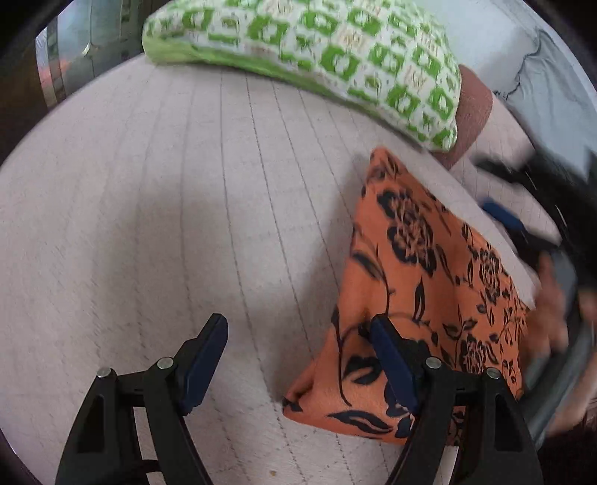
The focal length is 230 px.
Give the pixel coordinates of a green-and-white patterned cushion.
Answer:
[317,49]

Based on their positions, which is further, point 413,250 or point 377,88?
point 377,88

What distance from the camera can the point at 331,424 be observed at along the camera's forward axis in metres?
0.100

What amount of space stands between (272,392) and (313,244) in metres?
0.104

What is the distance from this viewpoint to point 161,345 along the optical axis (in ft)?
0.342

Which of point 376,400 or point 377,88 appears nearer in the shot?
point 376,400

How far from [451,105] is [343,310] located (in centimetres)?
31.9

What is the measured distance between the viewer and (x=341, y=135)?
0.803 feet

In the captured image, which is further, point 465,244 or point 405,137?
point 405,137

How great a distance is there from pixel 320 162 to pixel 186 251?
0.148 m

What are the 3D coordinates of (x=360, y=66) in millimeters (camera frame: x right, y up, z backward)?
(77, 232, -201)

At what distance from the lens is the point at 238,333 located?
0.123 meters

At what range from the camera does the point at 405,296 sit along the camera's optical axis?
0.457 feet

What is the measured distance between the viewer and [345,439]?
0.112 metres

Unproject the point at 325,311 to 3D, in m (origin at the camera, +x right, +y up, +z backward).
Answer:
(0.018, -0.036, -0.147)

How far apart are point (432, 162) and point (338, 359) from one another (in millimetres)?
381

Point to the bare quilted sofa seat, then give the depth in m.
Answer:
(149, 223), 0.129 m

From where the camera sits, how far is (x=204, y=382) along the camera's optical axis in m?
0.072

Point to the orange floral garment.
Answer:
[417,269]

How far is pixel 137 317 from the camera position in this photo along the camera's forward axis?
10.5cm
